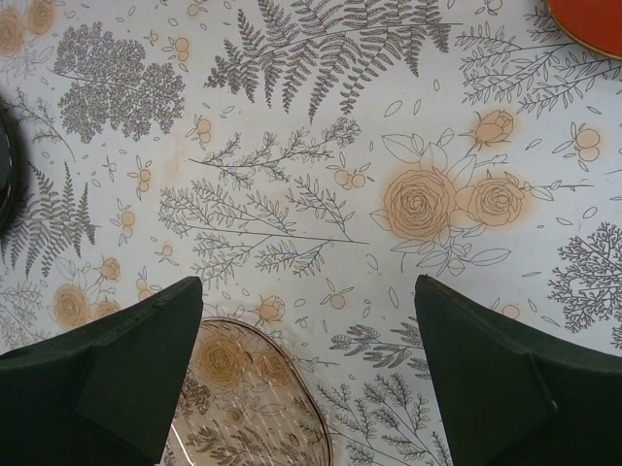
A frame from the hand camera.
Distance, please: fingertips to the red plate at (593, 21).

7.0 in

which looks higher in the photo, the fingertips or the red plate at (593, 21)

the red plate at (593, 21)

